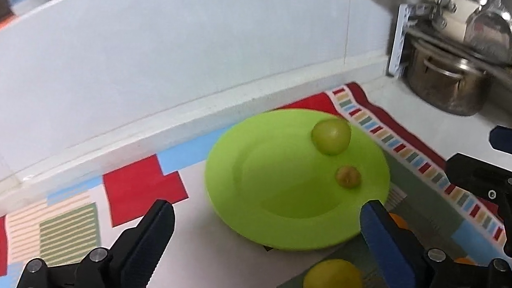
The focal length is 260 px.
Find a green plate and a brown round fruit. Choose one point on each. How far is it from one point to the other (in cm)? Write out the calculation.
Green plate: at (275, 191), depth: about 28.9 cm
Brown round fruit: at (347, 176), depth: about 27.6 cm
Difference across the image: about 8.3 cm
Depth difference = 28.9 - 27.6 = 1.3 cm
Distance = sqrt(difference across the image^2 + depth difference^2) = sqrt(8.3^2 + 1.3^2) = 8.4 cm
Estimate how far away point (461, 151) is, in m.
0.33
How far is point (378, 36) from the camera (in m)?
0.47
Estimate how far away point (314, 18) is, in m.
0.37
